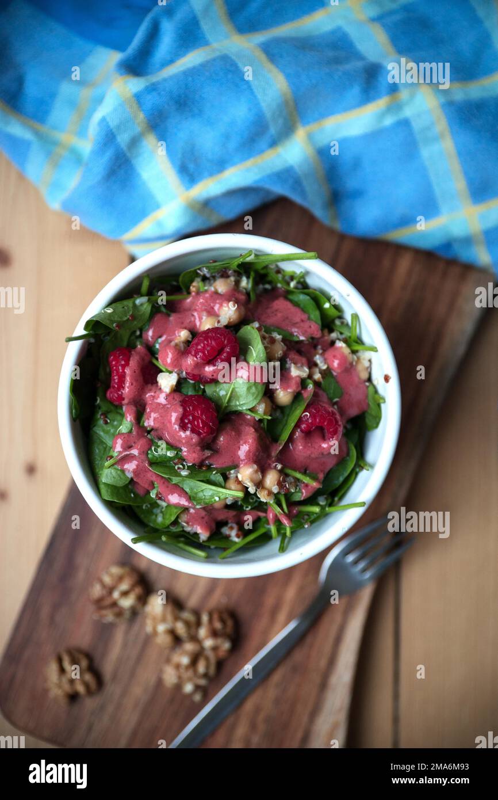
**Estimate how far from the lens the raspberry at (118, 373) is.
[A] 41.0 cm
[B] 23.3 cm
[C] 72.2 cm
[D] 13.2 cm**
[A]

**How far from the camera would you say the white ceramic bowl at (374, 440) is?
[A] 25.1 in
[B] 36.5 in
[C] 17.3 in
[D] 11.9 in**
[C]

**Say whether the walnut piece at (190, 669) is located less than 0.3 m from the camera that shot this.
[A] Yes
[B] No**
[B]

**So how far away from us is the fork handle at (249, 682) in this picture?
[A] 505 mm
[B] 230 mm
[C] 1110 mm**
[A]

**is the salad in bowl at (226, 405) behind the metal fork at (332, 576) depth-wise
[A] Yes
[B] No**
[B]

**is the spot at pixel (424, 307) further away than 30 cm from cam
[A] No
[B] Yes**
[B]

